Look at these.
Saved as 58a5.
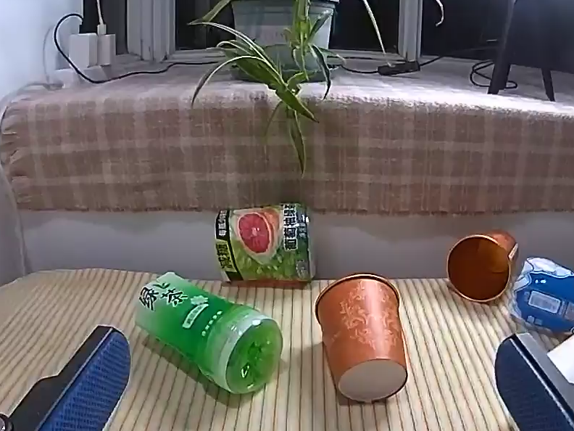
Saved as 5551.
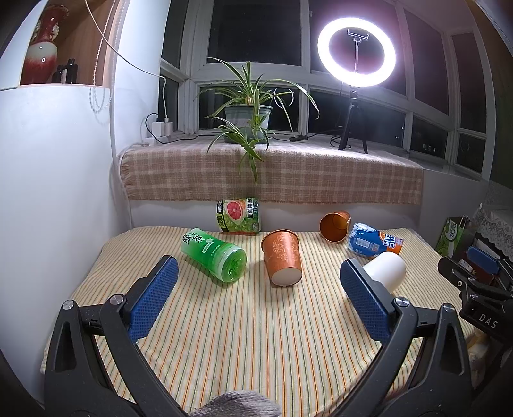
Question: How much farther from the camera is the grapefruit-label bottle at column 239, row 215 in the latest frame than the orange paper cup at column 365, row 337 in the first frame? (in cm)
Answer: 12.7 cm.

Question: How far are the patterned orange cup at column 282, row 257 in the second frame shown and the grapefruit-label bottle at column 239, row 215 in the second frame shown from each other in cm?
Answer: ~16.1 cm.

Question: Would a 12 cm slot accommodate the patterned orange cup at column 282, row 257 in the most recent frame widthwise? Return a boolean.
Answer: True

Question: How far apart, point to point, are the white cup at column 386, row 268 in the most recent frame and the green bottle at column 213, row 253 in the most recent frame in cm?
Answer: ~27.4 cm.

